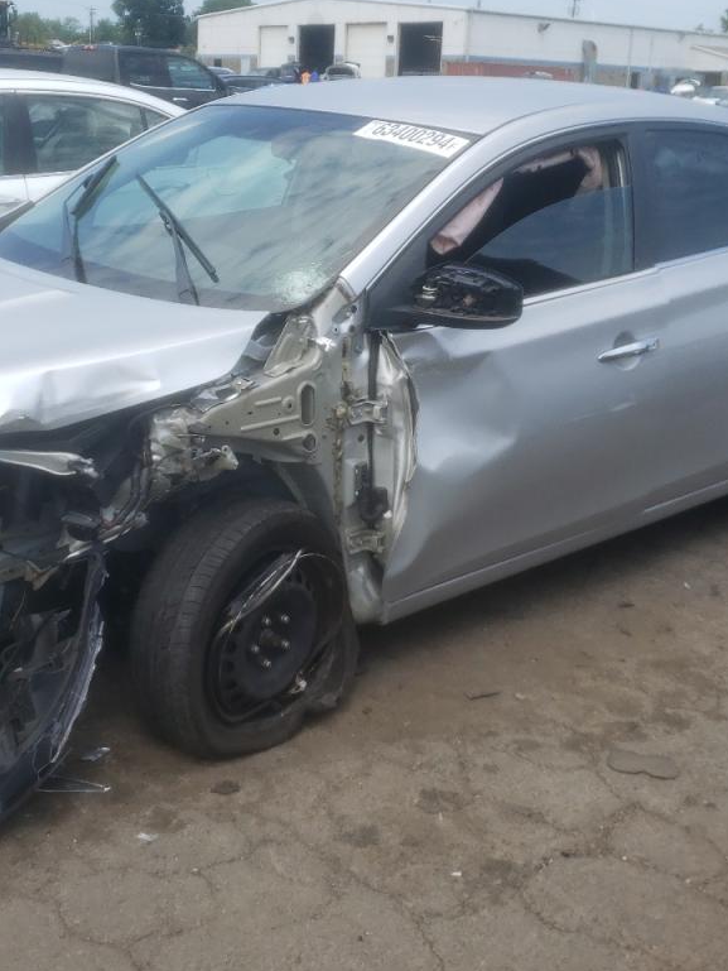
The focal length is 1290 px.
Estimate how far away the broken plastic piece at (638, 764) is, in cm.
354.7
